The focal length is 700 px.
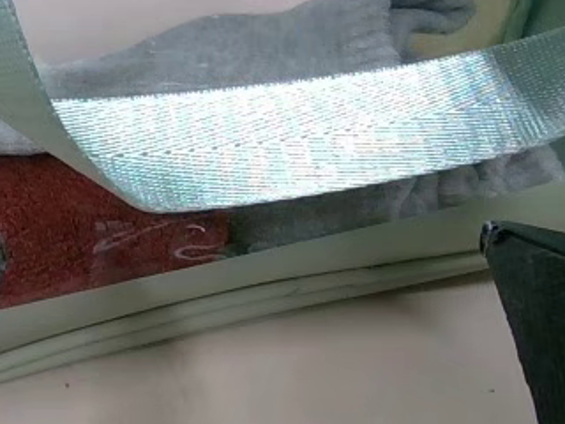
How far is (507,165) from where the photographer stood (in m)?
0.182

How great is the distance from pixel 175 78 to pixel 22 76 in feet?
0.275

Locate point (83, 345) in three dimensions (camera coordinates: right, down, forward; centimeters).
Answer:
(-4.8, 3.2, 16.3)

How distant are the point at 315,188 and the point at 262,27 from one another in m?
0.085

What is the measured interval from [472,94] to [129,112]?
0.068 metres

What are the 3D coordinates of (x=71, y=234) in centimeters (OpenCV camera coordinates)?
(-4.8, 0.5, 15.4)

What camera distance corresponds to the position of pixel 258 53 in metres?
0.192

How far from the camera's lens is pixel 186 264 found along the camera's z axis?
163 millimetres

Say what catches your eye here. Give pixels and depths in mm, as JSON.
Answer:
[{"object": "grey webbing strap", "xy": [327, 110], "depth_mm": 136}]

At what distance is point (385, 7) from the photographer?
199 mm

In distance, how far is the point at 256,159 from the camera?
0.129 m

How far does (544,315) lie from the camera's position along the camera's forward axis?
0.301ft

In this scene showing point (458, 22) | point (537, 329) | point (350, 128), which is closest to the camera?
point (537, 329)

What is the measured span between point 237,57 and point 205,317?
7.1cm

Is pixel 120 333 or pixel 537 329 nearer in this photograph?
pixel 537 329

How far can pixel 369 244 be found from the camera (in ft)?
0.574

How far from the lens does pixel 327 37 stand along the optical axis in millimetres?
195

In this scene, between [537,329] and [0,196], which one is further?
[0,196]
